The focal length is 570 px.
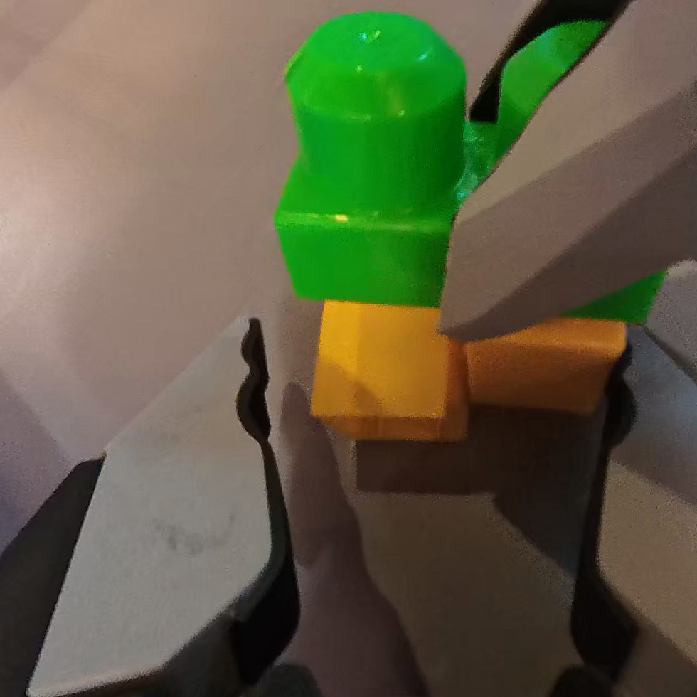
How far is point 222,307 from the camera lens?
19.2 cm

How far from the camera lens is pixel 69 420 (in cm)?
19.8

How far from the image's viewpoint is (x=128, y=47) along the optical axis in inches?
9.81

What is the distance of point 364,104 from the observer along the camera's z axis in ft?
0.261

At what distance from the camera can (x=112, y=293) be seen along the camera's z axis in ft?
0.686

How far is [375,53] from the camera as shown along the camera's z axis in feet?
0.266

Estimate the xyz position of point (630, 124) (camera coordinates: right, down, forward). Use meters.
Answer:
(0.026, -0.020, 0.049)

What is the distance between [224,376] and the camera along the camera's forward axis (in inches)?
4.41

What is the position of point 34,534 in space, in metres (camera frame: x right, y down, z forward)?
(-0.041, 0.025, 0.083)

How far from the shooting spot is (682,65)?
0.146 feet

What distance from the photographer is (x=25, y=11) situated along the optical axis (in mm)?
280
